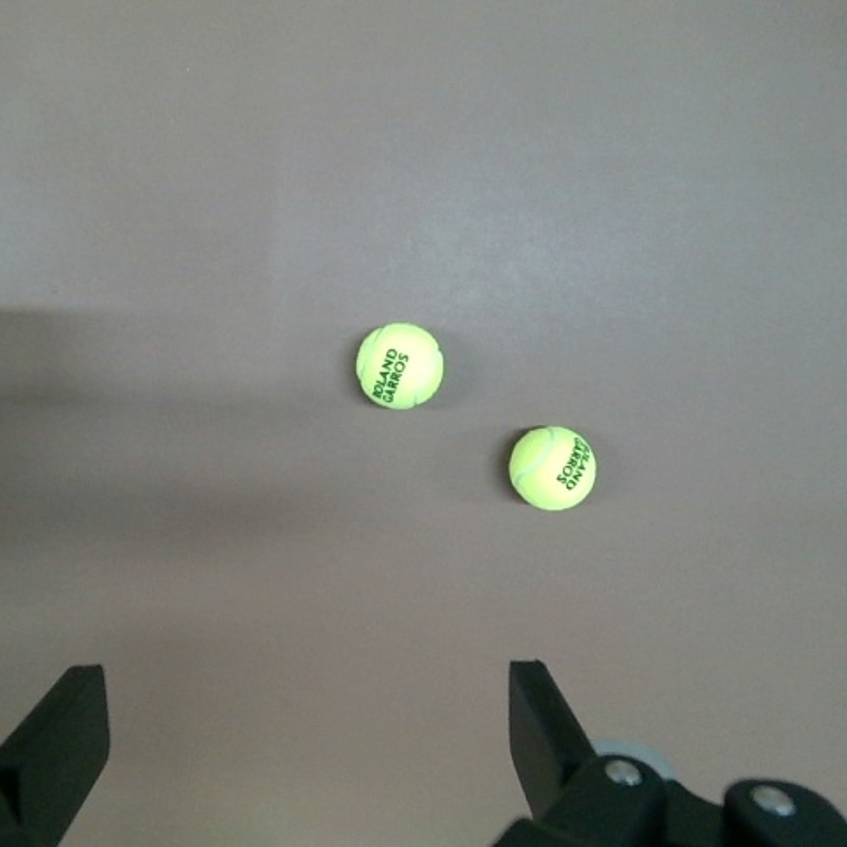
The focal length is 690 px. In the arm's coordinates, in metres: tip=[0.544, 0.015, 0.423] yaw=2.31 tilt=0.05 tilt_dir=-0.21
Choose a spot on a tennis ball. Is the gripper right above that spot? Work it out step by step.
Tennis ball: at (397, 357)
Going straight down, the gripper lands at: (358, 422)
Offset right in the image ≈ 0.033 m
Offset up in the image ≈ 0.058 m
Image right, in the arm's axes = (cos(yaw), sin(yaw)) = (cos(2.31), sin(2.31)) = (-0.674, 0.739)
Image up, in the arm's axes = (-sin(yaw), cos(yaw)) = (-0.739, -0.674)
Move = offset right · image right + offset up · image up = 0.033 · (-0.674, 0.739) + 0.058 · (-0.739, -0.674) = (-0.065, -0.015) m
Goal = tip + move = (0.544, 0.015) + (-0.065, -0.015) = (0.479, 0.000) m
Length of the move = √((-0.065)² + (-0.015)²) = 0.067 m
Lined up (within 0.02 m)? 0.067 ≥ 0.02, so no
